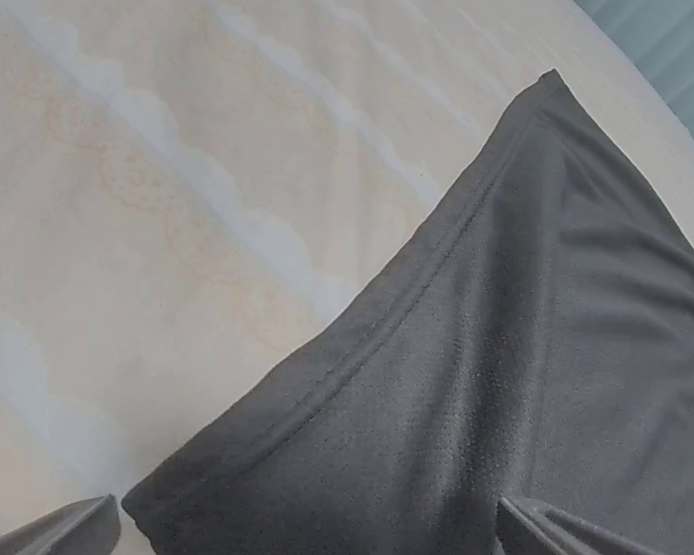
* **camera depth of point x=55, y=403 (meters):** 0.076
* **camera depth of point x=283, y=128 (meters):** 0.147
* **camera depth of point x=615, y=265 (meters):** 0.227
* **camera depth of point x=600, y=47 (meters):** 0.700
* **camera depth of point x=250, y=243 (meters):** 0.119
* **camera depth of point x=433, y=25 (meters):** 0.265
